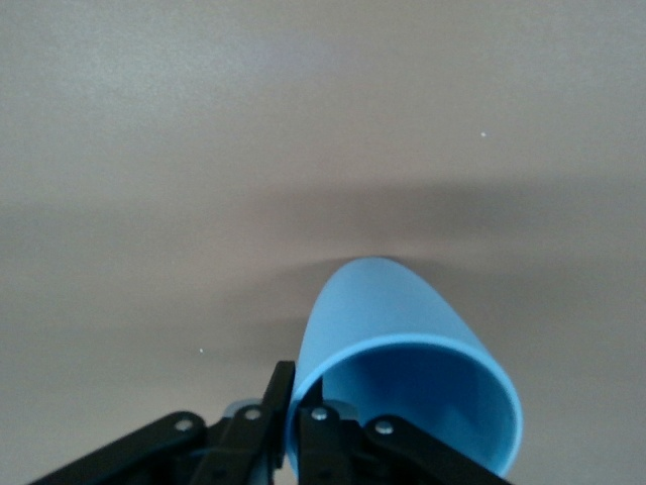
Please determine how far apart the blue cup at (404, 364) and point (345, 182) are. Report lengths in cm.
10.3 cm.

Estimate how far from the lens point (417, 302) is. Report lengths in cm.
15.1 cm.

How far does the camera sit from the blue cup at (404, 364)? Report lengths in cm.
21.2 cm.

